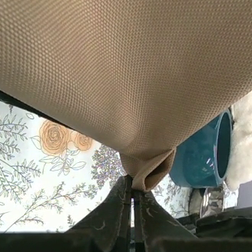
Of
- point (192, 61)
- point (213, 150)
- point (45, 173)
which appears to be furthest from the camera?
point (213, 150)

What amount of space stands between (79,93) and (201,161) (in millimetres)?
398

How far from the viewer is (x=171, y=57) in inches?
4.25

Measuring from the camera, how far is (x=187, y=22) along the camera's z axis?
0.325ft

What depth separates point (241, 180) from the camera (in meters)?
0.580

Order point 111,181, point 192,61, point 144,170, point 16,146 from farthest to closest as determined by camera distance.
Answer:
1. point 111,181
2. point 16,146
3. point 144,170
4. point 192,61

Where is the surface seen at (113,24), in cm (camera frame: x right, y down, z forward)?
(-0.4, -3.3, 10.1)

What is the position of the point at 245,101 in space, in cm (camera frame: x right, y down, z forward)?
(22.4, -4.5, 55.6)

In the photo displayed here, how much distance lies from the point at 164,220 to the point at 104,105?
1.93 inches

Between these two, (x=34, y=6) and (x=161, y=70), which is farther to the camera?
(x=161, y=70)

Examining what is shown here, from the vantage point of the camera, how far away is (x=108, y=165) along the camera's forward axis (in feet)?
1.237

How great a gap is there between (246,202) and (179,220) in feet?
1.335

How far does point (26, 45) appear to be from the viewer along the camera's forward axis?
87 millimetres

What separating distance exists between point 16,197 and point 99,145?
118mm

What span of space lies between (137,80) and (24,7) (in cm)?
4.7

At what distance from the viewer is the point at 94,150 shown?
1.168 ft

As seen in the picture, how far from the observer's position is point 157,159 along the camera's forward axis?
0.422 ft

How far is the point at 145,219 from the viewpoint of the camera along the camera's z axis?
8.8 cm

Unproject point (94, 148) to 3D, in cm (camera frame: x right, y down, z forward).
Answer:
(-3.8, 2.7, 35.6)

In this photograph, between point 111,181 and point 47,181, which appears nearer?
point 47,181

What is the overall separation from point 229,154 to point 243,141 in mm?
35

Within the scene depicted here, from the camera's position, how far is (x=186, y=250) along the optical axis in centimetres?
3.2

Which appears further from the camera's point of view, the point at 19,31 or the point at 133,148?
the point at 133,148
